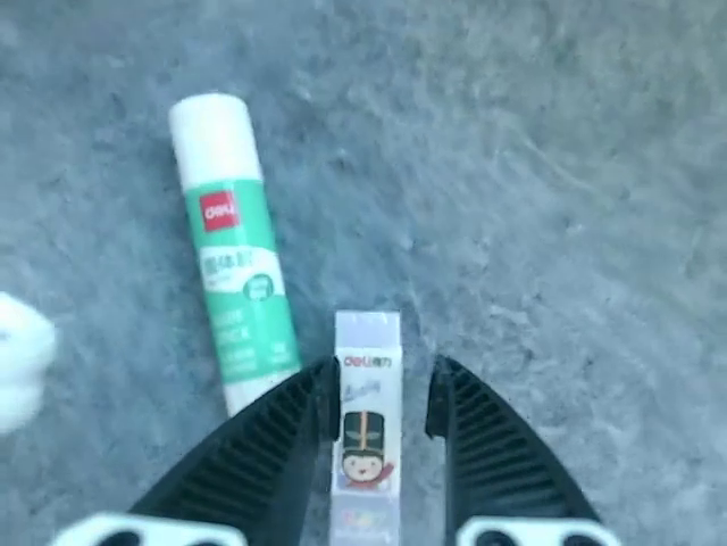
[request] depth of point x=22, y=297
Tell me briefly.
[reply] The depth of point x=22, y=297 is 0.143 m.
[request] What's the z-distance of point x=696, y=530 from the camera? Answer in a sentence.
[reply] Relative to the camera, point x=696, y=530 sits at a depth of 0.132 m.
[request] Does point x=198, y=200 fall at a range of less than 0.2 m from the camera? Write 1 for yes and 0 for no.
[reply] 1
